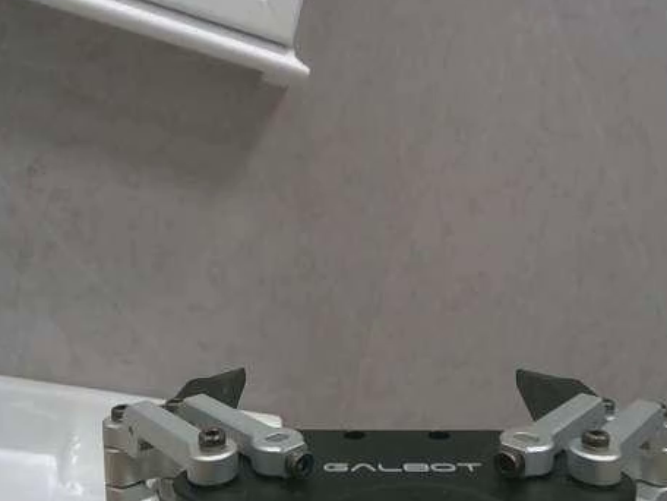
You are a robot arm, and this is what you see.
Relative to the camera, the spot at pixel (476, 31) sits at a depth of 593 mm.
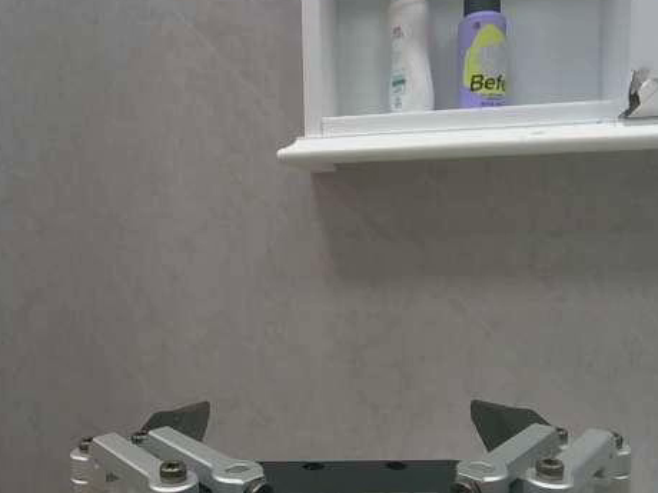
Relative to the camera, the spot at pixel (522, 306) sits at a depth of 593 mm.
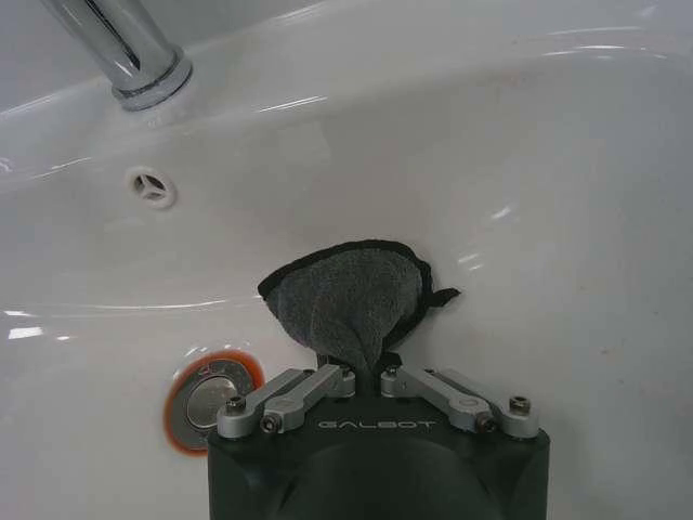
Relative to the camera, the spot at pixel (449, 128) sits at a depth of 186 mm.
